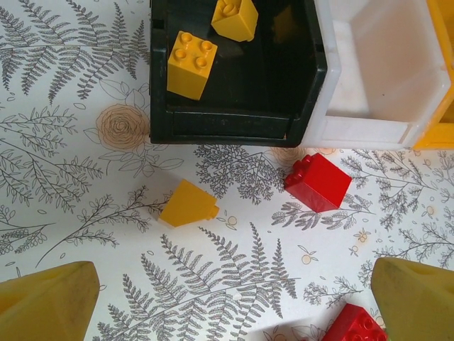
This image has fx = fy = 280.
- If the gripper drifted off the yellow brick at pixel (x=188, y=204) and ended up over the red brick at pixel (x=318, y=182), which way did it drift, left or right?
- right
- With x increasing rightward in the image, would sorting the list [the red brick at pixel (x=318, y=182), the yellow brick at pixel (x=188, y=204)] by descending x leave it unchanged?
- yes
